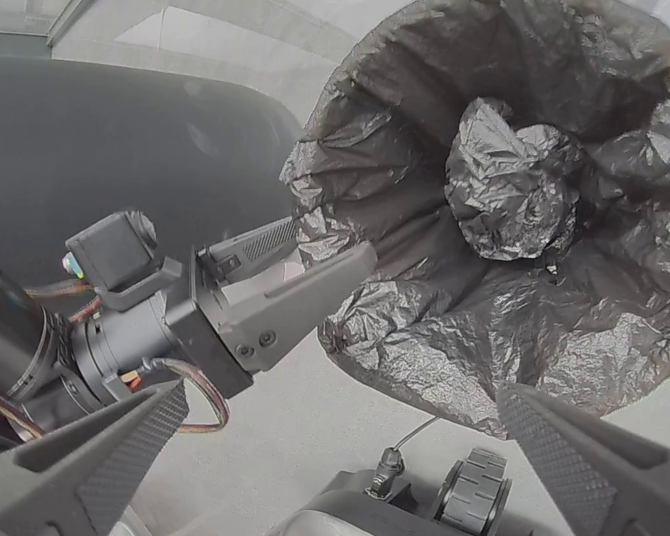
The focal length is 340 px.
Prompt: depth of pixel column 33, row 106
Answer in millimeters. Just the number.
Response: 206

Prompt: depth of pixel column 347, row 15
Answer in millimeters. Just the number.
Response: 391

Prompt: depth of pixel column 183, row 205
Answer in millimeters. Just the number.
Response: 320

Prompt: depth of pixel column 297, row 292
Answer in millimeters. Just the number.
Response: 142

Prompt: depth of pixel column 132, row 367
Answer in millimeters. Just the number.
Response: 151

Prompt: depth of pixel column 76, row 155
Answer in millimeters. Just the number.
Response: 232

